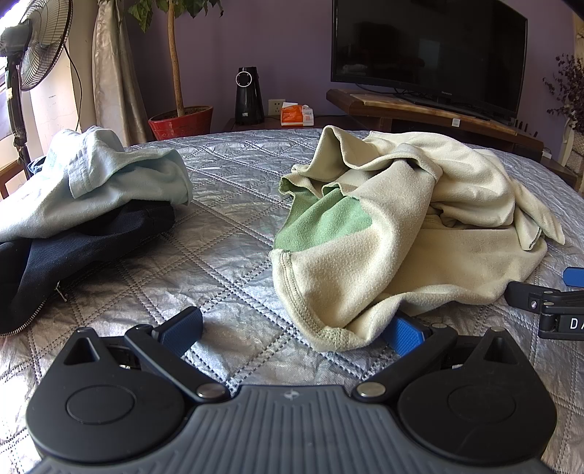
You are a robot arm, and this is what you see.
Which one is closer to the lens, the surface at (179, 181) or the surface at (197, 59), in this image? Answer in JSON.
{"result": "surface at (179, 181)"}
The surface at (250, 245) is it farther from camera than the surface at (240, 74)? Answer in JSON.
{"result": false}
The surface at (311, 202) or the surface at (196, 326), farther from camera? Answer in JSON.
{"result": "surface at (311, 202)"}
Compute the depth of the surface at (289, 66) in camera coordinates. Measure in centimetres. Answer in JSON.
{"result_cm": 111.2}
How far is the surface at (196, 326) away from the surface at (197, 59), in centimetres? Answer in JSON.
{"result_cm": 136.3}
